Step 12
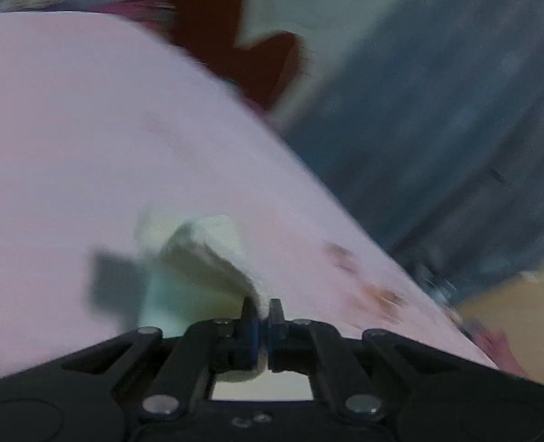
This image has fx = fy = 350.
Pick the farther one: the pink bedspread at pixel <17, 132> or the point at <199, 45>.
the point at <199, 45>
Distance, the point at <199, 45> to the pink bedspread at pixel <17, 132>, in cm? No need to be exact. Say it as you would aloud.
one hundred fifty-eight centimetres
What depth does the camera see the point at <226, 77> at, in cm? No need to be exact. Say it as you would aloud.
one hundred fifty-five centimetres
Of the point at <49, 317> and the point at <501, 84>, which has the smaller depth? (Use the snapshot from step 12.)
the point at <49, 317>
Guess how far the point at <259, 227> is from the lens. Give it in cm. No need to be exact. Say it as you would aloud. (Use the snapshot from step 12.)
thirty-three centimetres
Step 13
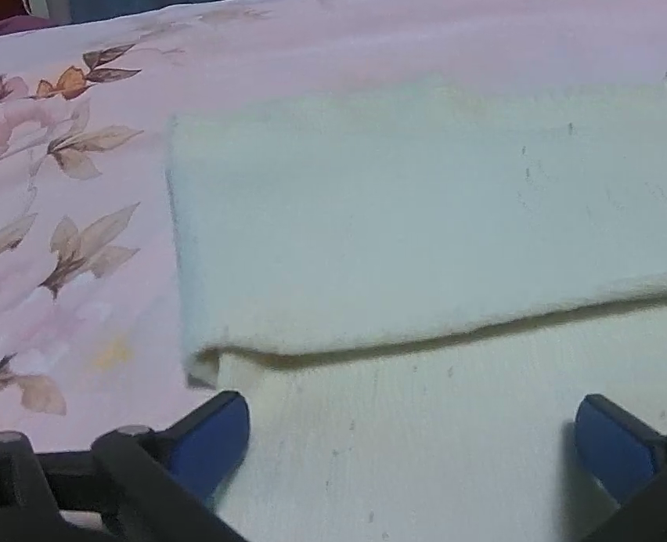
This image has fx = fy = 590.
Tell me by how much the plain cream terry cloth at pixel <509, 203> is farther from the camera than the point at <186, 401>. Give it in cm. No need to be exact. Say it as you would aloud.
six centimetres
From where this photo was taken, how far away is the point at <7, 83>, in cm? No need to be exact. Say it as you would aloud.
thirty-two centimetres
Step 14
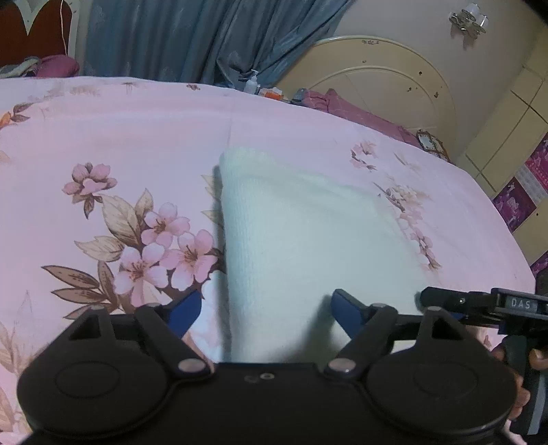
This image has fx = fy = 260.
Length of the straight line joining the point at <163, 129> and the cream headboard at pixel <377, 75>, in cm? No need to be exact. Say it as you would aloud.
one hundred sixty-two centimetres
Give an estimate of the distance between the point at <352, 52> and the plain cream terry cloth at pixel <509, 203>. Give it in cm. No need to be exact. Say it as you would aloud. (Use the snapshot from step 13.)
seventeen centimetres
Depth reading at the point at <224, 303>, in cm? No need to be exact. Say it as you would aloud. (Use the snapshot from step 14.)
seventeen centimetres
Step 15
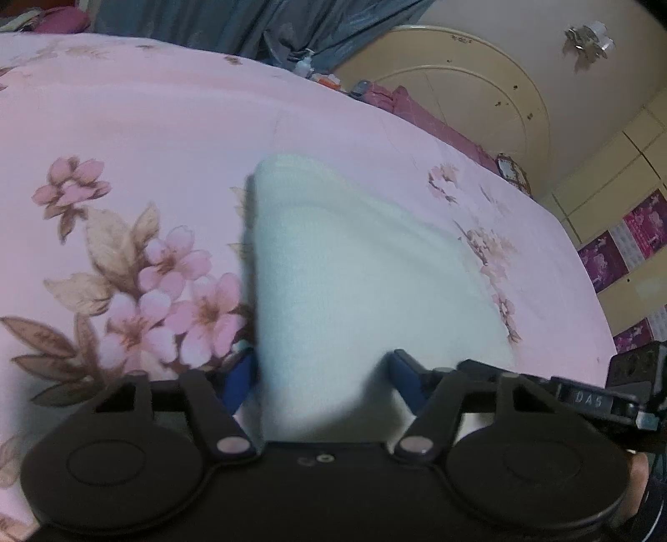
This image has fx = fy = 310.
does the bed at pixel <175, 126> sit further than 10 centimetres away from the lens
yes
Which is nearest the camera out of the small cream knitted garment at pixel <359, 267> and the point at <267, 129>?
the small cream knitted garment at pixel <359, 267>
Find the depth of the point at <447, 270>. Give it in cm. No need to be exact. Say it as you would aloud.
twenty-one centimetres
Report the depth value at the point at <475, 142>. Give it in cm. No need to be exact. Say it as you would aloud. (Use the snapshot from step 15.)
one hundred sixty-one centimetres
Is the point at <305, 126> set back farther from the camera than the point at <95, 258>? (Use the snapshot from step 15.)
yes
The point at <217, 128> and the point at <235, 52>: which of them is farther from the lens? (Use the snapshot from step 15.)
the point at <235, 52>
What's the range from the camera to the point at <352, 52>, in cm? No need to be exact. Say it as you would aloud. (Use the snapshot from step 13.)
thirty-three centimetres
